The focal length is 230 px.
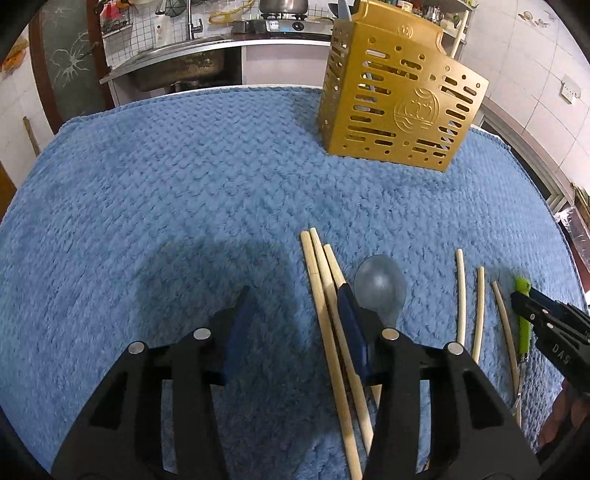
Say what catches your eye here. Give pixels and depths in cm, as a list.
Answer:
- sink [177, 66]: 67.5 cm
- gold slotted utensil holder [398, 99]: 15.6 cm
- grey spoon [379, 284]: 12.8 cm

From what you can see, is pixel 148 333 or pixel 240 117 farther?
pixel 240 117

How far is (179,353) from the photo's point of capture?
0.061m

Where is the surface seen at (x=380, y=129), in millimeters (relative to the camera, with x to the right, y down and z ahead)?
(79, -98, 184)

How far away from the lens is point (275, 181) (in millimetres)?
179

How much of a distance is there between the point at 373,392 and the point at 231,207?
0.153 meters

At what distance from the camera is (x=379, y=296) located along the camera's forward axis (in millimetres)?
125

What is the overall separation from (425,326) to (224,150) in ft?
0.725

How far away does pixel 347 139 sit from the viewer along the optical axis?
0.195 meters

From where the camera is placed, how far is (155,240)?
0.459 ft

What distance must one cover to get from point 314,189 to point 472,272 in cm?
15.4

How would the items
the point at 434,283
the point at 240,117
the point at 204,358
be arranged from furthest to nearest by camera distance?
the point at 240,117 → the point at 434,283 → the point at 204,358

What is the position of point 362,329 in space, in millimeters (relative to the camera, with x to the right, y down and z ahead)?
(25, 35, 76)

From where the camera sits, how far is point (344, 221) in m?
0.163

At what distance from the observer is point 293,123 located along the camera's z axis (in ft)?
0.775

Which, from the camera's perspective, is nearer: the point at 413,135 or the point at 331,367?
the point at 331,367

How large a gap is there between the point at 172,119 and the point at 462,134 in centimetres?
34.7

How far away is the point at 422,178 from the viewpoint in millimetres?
207
